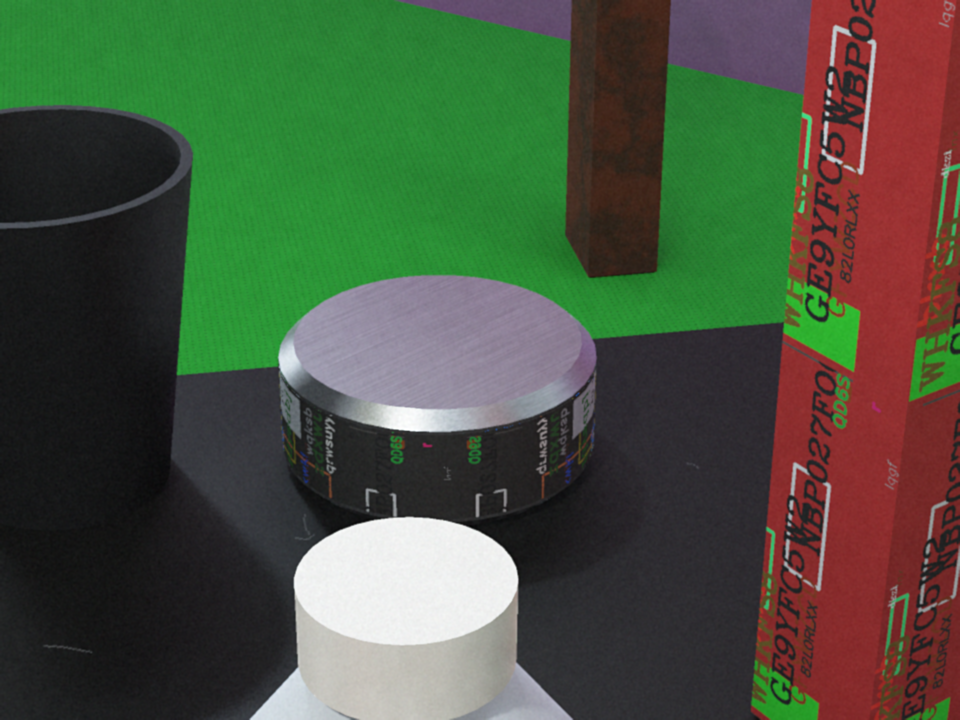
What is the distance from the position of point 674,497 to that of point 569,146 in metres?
2.344

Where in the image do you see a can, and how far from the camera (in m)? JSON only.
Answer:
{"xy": [437, 399], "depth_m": 0.513}

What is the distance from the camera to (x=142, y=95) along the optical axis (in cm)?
342.9

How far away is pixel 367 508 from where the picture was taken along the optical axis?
522 millimetres

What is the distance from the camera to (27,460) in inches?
20.07

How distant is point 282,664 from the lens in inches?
18.64

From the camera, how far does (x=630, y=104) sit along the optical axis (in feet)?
8.869

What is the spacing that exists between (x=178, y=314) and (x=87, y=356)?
33mm

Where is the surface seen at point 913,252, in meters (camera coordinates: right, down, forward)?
(0.080, -0.020, 0.375)

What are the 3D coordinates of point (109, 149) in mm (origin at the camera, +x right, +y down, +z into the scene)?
(-98, -56, 537)

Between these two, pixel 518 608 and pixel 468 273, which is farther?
pixel 468 273

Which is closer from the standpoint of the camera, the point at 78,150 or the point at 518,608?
the point at 518,608

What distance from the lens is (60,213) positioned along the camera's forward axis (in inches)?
21.49

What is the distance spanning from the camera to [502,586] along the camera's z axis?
0.891 feet

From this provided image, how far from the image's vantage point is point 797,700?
1.450 ft

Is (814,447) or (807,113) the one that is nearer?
(807,113)

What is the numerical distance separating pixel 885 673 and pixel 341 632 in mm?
190

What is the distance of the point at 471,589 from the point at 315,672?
2.3 cm
